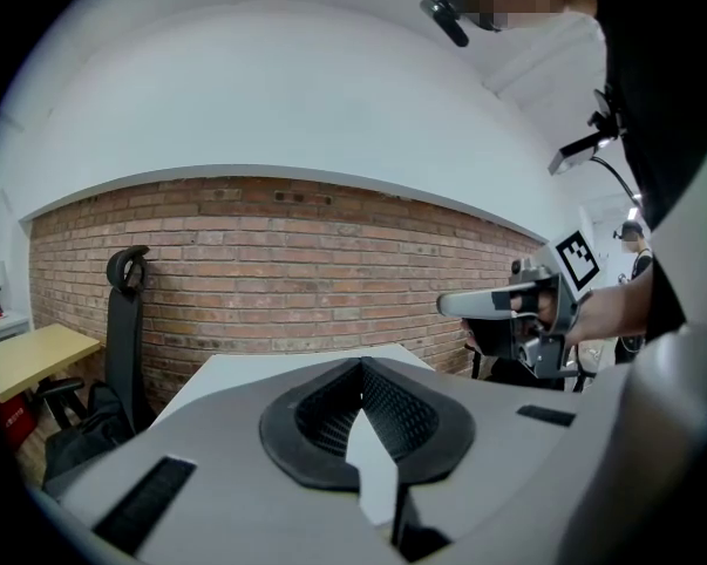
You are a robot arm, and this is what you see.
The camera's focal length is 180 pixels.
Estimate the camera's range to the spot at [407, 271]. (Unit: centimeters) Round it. The spot at [407, 271] sits about 81 centimeters away.
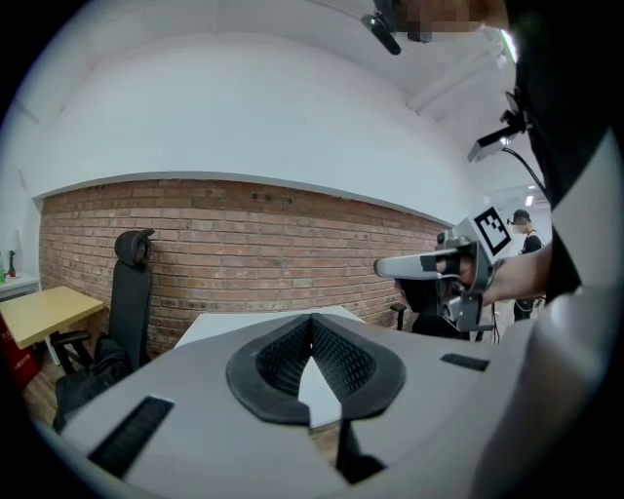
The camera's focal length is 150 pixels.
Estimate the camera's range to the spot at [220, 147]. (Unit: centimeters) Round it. The spot at [220, 147] sits about 54 centimeters away.
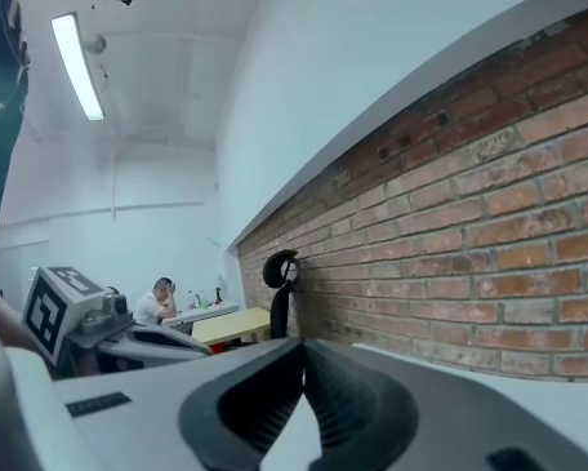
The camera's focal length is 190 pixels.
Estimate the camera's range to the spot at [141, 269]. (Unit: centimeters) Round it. The spot at [141, 269] sits about 198 centimeters away.
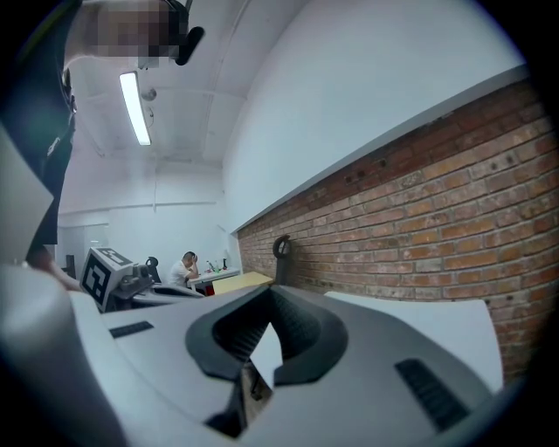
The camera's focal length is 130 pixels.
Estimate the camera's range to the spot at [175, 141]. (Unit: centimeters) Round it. The spot at [175, 141] sits about 179 centimeters away.
